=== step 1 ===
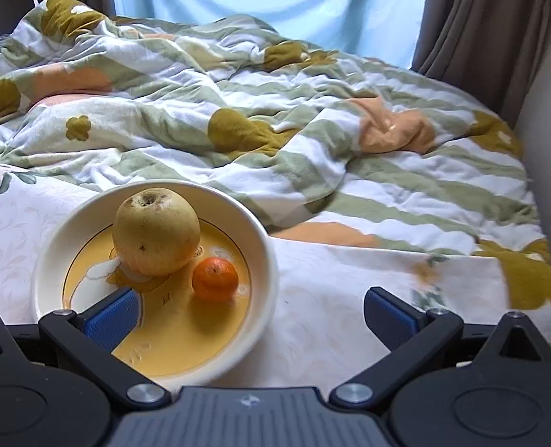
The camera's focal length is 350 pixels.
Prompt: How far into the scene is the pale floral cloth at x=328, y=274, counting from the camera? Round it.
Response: Approx. 30 cm

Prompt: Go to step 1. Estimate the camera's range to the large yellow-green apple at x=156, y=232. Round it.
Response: Approx. 24 cm

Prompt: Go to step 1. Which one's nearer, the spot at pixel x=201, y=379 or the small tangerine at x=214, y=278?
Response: The spot at pixel x=201, y=379

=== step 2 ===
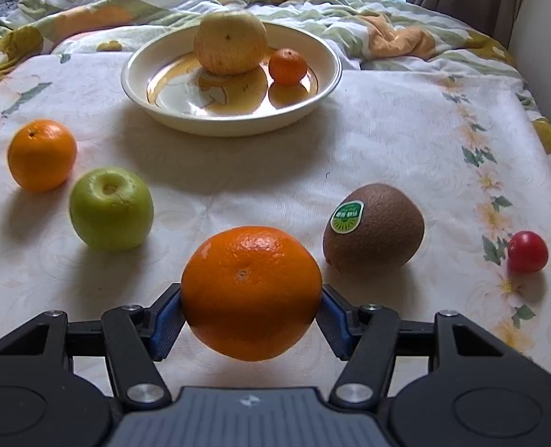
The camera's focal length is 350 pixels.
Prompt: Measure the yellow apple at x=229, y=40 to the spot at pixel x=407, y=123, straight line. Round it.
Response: Approx. 17 cm

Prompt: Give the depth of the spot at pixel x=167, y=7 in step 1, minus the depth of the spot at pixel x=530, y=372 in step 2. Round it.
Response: 118 cm

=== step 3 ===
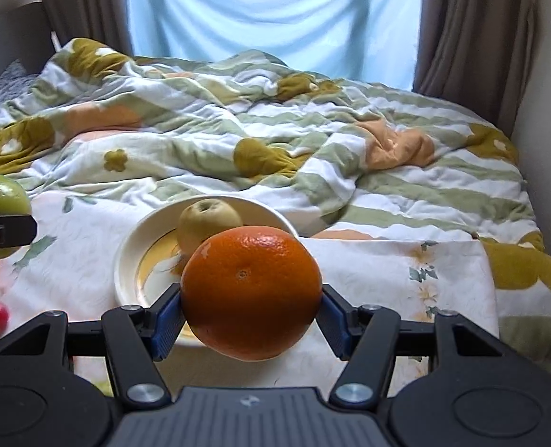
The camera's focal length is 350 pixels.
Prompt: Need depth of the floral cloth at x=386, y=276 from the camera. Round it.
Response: Approx. 37 cm

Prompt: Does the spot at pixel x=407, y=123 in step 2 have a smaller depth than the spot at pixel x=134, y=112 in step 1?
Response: Yes

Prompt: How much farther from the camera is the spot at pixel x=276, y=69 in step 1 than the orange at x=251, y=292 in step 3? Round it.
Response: 81 cm

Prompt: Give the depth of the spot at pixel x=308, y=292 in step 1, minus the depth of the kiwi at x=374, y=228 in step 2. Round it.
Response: 11 cm

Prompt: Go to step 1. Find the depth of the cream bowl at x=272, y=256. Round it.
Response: Approx. 26 cm

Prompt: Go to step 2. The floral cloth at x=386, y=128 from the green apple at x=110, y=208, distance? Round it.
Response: Approx. 22 cm

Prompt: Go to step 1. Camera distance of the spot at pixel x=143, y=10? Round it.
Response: Approx. 126 cm

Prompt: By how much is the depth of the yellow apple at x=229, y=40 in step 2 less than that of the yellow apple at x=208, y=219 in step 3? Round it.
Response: 7 cm

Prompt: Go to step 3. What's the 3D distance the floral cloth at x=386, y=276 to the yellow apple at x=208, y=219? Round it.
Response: Approx. 20 cm

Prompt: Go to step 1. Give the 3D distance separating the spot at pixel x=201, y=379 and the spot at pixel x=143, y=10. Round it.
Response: Approx. 155 cm

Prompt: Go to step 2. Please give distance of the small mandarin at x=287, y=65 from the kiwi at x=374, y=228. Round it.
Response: Approx. 18 cm

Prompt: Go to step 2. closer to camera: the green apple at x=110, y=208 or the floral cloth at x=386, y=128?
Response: The green apple

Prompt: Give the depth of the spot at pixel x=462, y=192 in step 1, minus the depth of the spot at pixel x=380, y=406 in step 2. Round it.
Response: 59 cm

